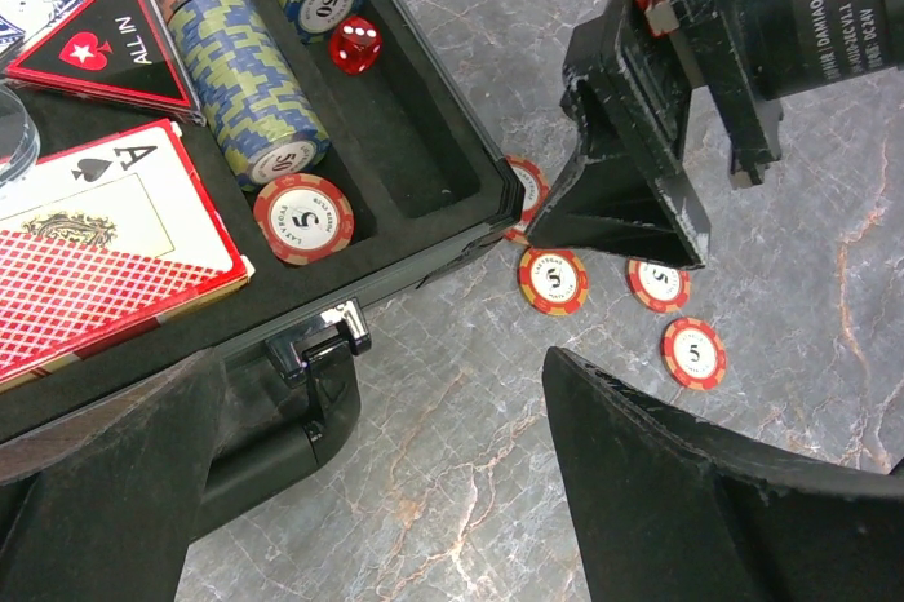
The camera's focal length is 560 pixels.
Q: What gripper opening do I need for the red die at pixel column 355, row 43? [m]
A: About 0.022 meters across.
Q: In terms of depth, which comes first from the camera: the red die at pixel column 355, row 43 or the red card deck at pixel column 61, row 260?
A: The red card deck, it seems.
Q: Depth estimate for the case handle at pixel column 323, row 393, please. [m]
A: Roughly 0.207 meters.
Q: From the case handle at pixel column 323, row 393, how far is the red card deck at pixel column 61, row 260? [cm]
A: approx 9.7 centimeters
